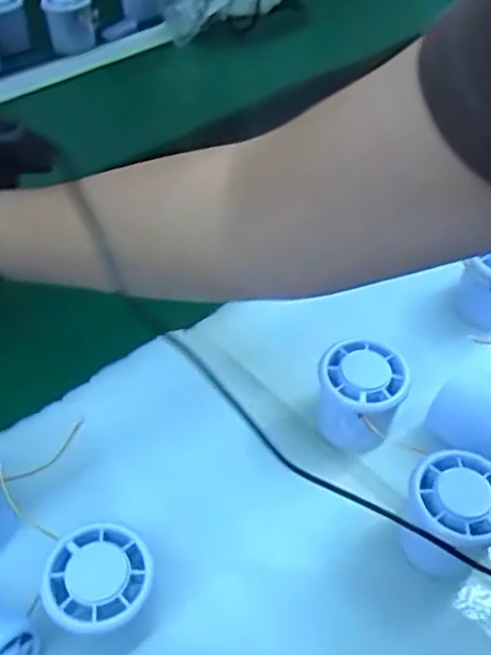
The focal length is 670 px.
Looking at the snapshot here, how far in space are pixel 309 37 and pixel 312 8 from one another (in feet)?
0.153

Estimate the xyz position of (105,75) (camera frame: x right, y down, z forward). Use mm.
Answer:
(-169, -305, 813)

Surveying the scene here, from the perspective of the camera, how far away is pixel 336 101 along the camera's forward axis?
266 millimetres

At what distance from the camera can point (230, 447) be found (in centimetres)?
45.0

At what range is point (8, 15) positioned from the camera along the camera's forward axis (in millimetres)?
777

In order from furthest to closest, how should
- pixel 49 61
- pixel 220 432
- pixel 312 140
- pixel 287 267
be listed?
pixel 49 61, pixel 220 432, pixel 287 267, pixel 312 140

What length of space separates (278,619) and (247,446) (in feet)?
0.375

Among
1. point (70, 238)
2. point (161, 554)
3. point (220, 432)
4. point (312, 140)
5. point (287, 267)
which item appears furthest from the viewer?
point (220, 432)

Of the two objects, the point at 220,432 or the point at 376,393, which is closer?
the point at 376,393

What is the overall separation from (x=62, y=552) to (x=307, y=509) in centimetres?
15.5

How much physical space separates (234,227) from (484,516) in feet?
0.668

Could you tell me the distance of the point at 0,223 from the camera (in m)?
0.353

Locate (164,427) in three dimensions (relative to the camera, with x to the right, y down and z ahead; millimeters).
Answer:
(-55, 69, 454)

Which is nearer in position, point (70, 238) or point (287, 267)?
point (287, 267)

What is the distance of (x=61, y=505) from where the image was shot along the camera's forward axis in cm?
40.7

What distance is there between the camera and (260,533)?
0.410m

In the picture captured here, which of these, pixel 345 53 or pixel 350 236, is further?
pixel 345 53

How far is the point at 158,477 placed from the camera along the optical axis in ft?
1.416

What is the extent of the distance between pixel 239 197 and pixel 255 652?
0.800 feet

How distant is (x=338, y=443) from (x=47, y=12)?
0.628m

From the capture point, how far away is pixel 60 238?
0.353 meters

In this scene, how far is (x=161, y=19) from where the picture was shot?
2.810ft

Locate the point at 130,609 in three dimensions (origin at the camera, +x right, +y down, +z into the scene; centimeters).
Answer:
(-5.6, 13.6, 31.9)
